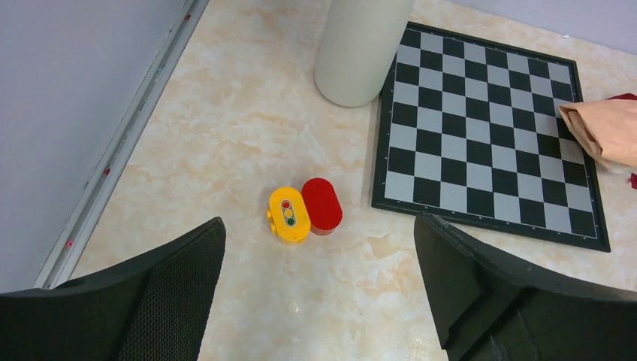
How far back from the lens is the spot at (350, 290) (inches)? -> 14.6
How far back from the lens is the spot at (174, 331) (inches)? -> 3.8
How far back from the lens is the spot at (460, 280) (inches)? -> 4.0
How far back from the lens is the spot at (267, 107) (inches)? -> 17.5
How far back from the lens is the spot at (541, 203) (inches)? -> 16.7
How far back from the lens is the spot at (121, 122) (inches)? -> 17.2
Determine the distance from the spot at (396, 15) to the spot at (267, 107). (in inches) -> 8.0
